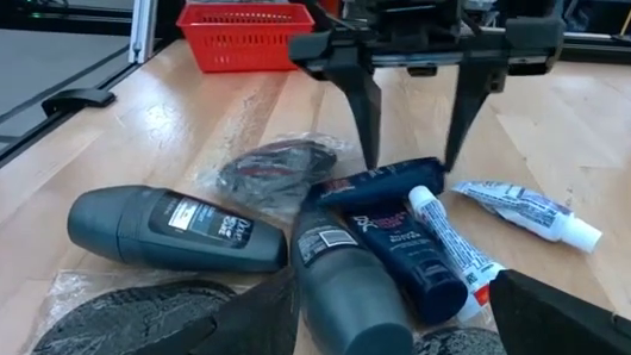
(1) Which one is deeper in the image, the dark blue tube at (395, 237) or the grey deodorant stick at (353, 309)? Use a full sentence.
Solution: Of the two, the grey deodorant stick at (353, 309) and the dark blue tube at (395, 237), the farther is the dark blue tube.
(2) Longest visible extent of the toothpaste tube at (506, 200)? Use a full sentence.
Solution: In real life, the toothpaste tube at (506, 200) is about 8.9 cm long.
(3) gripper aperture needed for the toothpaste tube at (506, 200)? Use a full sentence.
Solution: The real width of the toothpaste tube at (506, 200) is roughly 2.4 cm.
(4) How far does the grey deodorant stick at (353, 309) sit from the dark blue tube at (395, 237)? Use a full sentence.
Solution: The straight-line distance between the dark blue tube at (395, 237) and the grey deodorant stick at (353, 309) is 7.3 cm.
